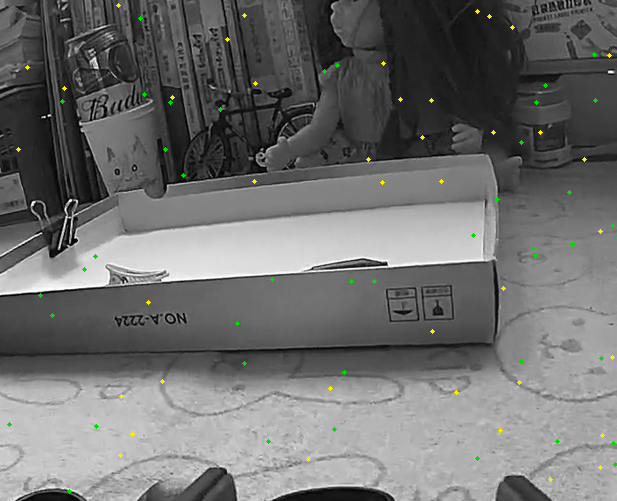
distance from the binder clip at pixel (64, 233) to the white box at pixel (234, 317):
23.4 cm.
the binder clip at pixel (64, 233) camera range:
46.0 cm.
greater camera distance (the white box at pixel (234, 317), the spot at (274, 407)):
The white box at pixel (234, 317).
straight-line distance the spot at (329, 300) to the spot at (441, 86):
28.8 cm.
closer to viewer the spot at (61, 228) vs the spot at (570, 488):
The spot at (570, 488).
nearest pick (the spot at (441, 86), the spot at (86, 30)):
The spot at (441, 86).
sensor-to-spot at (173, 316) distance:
29.0 cm.
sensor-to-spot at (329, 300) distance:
27.0 cm.
